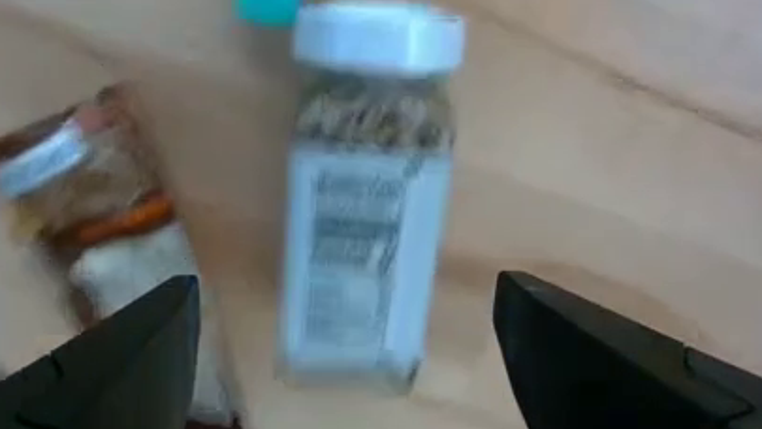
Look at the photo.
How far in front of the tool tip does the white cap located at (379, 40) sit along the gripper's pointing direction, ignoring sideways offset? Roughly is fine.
roughly 52 mm
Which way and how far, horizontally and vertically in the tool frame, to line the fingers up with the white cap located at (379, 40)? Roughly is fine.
right 7 mm, up 41 mm
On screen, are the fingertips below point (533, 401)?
no
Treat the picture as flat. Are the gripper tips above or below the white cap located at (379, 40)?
below
